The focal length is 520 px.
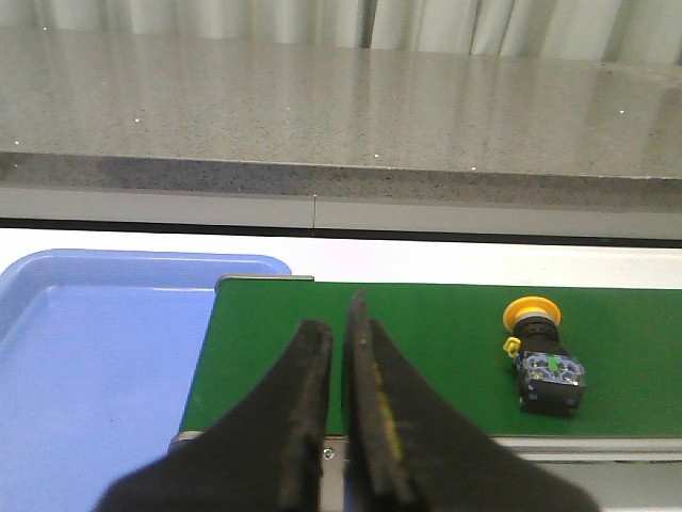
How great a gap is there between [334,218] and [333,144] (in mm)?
89

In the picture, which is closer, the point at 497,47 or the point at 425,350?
the point at 425,350

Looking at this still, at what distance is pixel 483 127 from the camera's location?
704mm

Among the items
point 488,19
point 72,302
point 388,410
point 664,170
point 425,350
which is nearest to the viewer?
point 388,410

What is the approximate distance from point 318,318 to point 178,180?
27.2cm

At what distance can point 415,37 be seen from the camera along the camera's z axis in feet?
3.417

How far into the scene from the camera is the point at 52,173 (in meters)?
0.564

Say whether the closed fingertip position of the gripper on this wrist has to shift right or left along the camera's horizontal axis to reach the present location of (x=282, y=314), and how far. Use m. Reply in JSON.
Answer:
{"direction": "left", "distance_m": 0.044}

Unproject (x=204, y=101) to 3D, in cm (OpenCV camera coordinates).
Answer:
(-18.8, -18.2, 72.2)

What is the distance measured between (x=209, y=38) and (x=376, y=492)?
108.9 cm

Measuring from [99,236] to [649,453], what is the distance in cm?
55.3

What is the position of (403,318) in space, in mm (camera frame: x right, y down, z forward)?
(47, 63, 397)

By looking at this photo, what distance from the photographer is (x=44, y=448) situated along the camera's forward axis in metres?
0.362

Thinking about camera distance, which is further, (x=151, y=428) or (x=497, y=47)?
(x=497, y=47)

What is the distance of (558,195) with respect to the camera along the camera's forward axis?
60.0cm

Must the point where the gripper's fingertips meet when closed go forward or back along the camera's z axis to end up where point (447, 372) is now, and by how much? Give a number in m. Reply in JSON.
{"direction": "forward", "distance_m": 0.235}

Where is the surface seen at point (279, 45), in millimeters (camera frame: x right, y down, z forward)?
(-121, -370, 1032)

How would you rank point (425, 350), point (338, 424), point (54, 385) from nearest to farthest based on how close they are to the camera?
point (338, 424), point (425, 350), point (54, 385)

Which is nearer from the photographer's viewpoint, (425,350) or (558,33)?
(425,350)

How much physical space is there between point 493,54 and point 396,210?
2.025ft

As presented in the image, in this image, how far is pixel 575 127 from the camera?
72.4 centimetres

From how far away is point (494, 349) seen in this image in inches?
14.69

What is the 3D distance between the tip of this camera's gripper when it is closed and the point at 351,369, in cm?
1.5

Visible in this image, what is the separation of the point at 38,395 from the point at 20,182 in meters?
0.272

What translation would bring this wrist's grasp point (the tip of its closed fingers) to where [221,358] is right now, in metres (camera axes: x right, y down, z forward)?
(-0.080, 0.050, 0.236)

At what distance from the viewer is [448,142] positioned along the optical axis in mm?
652

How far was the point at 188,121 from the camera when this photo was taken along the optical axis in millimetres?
656
